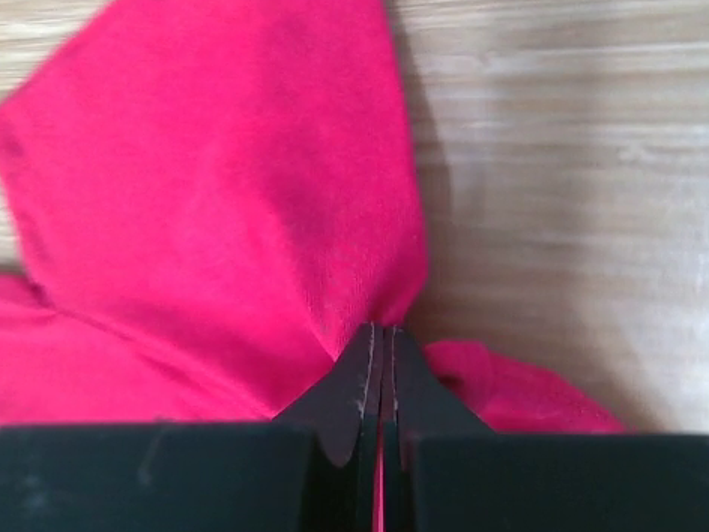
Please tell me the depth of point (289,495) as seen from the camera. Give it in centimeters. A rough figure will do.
4
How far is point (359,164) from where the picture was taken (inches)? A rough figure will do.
6
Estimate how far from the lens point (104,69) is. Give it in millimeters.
194
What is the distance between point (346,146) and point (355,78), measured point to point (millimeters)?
18
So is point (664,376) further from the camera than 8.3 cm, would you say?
Yes.
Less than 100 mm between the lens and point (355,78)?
No.
